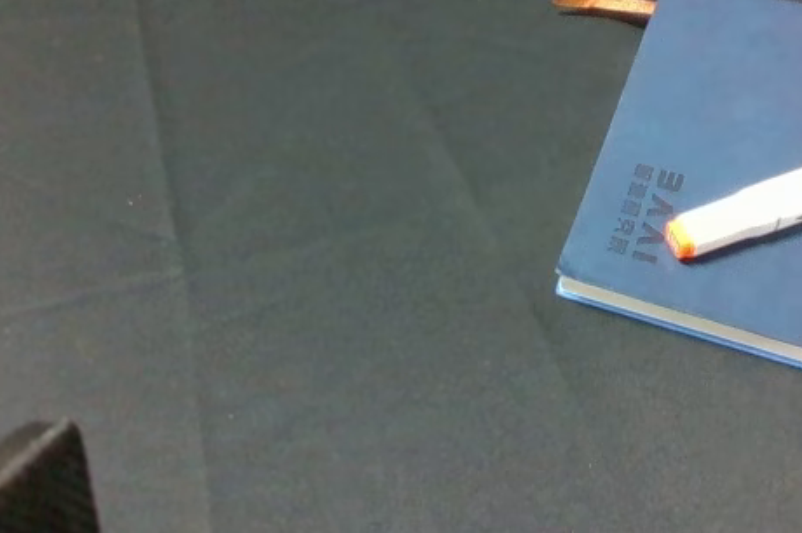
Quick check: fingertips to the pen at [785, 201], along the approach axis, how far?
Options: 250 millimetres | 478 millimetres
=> 250 millimetres
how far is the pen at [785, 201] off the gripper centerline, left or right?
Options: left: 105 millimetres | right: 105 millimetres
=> right: 105 millimetres
